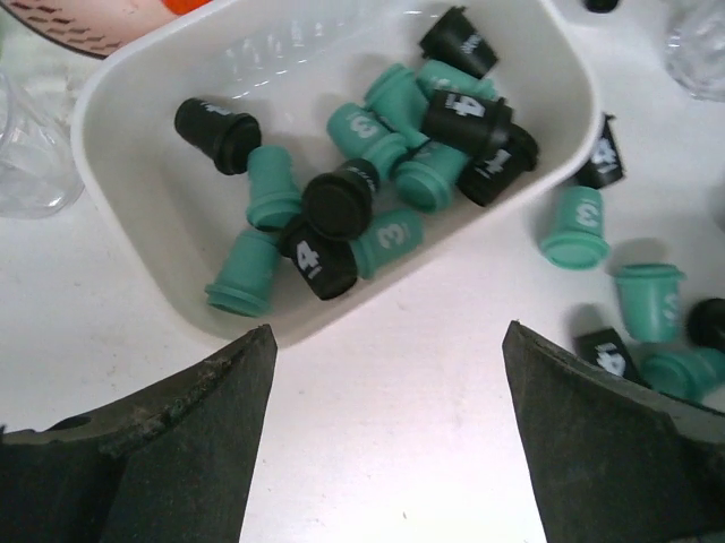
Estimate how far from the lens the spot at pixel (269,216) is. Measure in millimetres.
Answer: around 235 mm
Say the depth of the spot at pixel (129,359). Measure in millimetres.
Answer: around 251 mm
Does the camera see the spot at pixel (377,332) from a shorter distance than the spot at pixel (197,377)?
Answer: nope
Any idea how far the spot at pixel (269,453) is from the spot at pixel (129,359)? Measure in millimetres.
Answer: around 96 mm
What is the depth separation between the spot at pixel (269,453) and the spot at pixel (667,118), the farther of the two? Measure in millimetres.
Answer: around 48 mm
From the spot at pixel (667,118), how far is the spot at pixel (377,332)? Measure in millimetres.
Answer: around 246 mm
